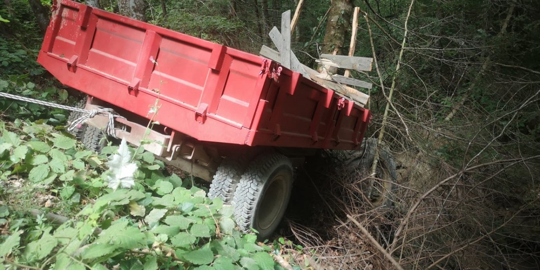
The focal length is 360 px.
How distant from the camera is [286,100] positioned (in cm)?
357

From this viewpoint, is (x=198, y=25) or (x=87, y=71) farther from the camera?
(x=198, y=25)

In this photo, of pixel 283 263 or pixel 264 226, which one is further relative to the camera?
pixel 264 226

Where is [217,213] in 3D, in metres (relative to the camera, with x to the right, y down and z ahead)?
(-0.43, 0.64, 2.97)

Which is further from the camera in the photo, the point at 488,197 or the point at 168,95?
the point at 488,197

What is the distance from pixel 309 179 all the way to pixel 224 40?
179 inches

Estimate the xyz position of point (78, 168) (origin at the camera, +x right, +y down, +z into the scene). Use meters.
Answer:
(-1.54, 0.27, 2.93)

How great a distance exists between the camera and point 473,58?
27.2ft

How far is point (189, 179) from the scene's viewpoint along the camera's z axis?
14.2ft

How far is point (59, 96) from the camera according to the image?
17.3ft

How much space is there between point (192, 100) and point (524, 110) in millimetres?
6167

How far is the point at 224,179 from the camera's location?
12.0 feet

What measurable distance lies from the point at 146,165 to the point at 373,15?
9297mm

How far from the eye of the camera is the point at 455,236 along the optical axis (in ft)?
13.6

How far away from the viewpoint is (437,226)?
4.03 m

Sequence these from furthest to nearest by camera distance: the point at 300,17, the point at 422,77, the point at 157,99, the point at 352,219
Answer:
the point at 300,17, the point at 422,77, the point at 352,219, the point at 157,99

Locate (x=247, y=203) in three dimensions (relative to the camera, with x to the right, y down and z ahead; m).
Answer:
(-0.22, 0.68, 3.60)

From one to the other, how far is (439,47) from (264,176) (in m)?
6.21

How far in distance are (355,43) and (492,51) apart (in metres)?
3.90

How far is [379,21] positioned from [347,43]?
1.84 m

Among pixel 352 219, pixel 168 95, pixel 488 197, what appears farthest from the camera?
pixel 488 197

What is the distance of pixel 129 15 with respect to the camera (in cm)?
597

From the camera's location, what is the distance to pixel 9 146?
2703 mm
